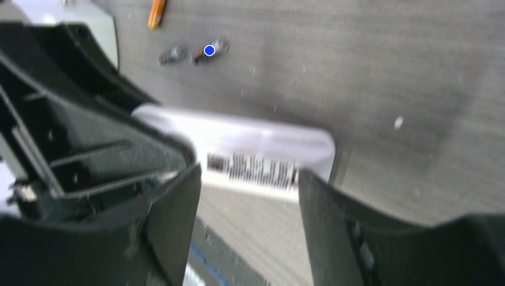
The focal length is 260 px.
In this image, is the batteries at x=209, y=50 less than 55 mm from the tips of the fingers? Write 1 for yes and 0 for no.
0
